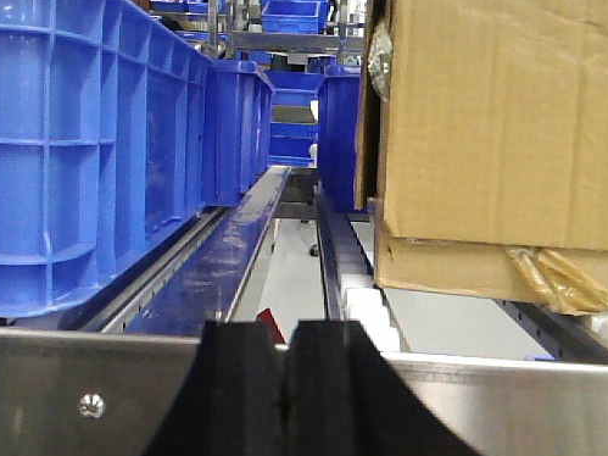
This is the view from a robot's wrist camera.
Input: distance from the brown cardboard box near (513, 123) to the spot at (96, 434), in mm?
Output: 285 millimetres
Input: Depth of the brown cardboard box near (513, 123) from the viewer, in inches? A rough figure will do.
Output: 14 inches
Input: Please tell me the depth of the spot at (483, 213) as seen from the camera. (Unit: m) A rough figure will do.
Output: 0.38 metres
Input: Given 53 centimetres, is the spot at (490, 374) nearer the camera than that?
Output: Yes
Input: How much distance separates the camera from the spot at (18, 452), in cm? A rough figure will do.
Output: 21 centimetres
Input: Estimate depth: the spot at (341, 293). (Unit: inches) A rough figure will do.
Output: 16 inches
